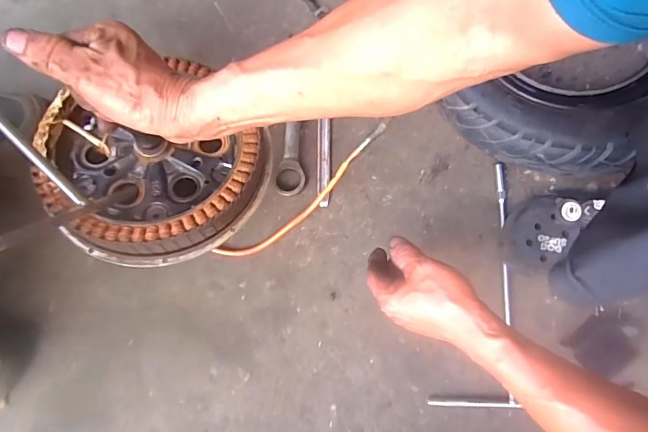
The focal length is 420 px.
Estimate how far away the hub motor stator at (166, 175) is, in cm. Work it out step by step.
Endpoints: (33, 145), (270, 145)
True span ≈ 23.3 cm
Span in the image = 270 - 33 = 237 px
Distance = focal length × true span / span in the image = 420 × 23.3 / 237 = 41.3 cm
